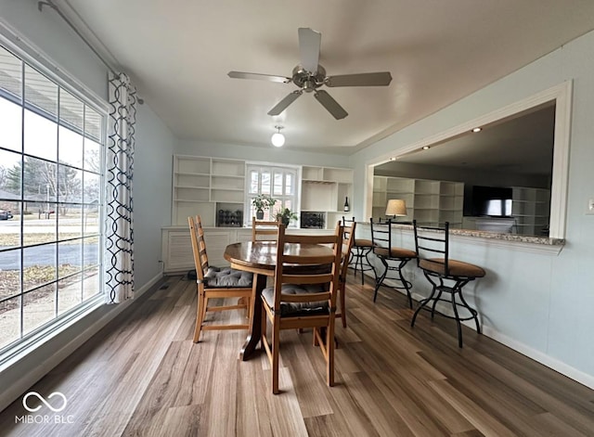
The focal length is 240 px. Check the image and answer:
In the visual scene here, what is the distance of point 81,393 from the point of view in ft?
4.67

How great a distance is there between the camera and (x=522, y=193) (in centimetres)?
618

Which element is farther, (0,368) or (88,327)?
(88,327)

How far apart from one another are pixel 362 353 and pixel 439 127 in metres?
2.71

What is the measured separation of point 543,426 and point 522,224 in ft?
22.2

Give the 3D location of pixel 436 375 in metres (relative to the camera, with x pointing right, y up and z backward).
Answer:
(0.98, -1.10, -1.69)

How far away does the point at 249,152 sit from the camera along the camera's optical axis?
4812 mm

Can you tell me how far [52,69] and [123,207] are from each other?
1.12 metres

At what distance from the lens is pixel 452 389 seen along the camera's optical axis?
1.57 meters

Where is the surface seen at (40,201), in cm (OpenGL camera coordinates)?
(-170, 11, -160)

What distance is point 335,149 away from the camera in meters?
4.96

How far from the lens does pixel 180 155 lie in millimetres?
4348

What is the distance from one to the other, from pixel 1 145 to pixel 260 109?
2323mm

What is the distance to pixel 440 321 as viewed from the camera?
2.55 meters

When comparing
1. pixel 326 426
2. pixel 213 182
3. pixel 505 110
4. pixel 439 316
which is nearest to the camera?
pixel 326 426

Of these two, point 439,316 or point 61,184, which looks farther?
point 439,316

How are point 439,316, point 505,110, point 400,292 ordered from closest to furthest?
point 505,110, point 439,316, point 400,292

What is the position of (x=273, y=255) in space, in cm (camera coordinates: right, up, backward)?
(-20, -31, -201)

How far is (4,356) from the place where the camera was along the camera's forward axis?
1340 millimetres

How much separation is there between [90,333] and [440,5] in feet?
11.5

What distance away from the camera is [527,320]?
78.9 inches

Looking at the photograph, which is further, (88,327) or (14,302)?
(88,327)

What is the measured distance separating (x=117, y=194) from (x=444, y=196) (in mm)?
6241
